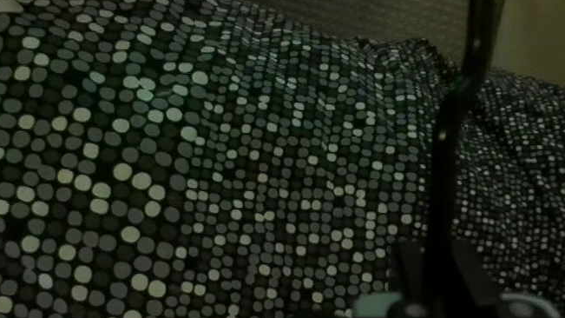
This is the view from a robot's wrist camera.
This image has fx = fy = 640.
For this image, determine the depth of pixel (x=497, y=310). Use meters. Approximately 0.127 meters.
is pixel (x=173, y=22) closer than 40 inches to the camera yes
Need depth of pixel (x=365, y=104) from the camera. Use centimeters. 56.5 centimeters, roughly.
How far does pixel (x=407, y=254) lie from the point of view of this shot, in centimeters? Estimated at 15.7 centimeters.
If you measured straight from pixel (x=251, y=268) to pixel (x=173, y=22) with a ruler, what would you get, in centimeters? 24.7 centimeters or so.
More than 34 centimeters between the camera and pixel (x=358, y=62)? yes
